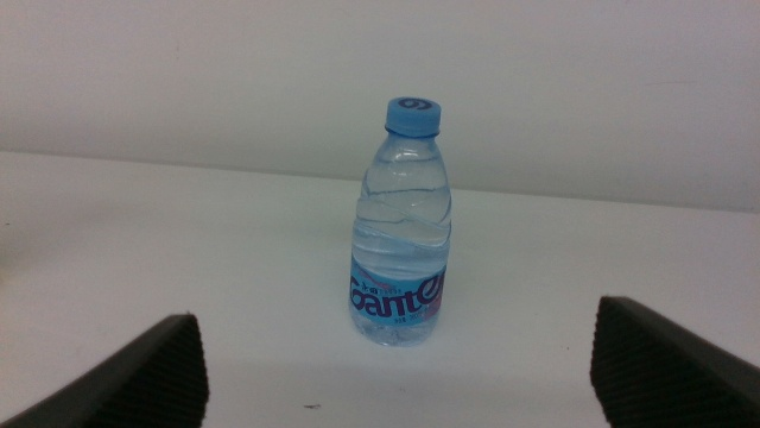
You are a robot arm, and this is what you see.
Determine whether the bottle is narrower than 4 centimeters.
No.
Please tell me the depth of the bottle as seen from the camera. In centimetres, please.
32.9 centimeters.
